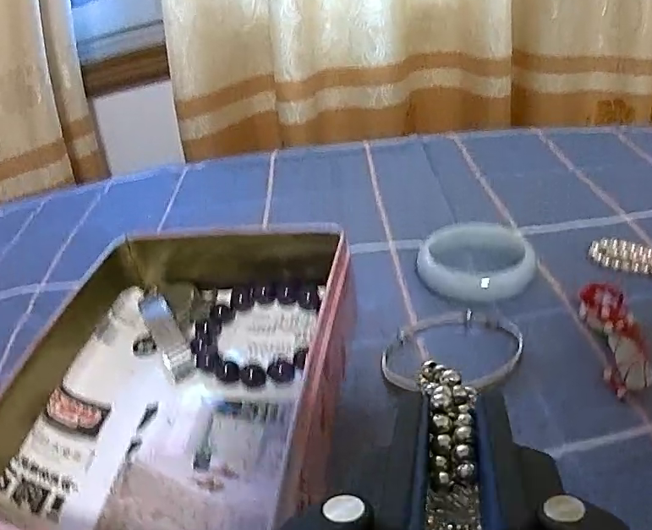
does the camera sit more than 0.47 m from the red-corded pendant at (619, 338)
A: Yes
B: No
B

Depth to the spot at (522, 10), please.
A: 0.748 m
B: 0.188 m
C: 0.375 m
A

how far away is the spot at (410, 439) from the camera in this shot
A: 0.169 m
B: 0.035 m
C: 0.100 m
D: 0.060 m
C

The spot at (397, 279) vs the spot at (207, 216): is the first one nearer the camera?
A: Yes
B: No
A

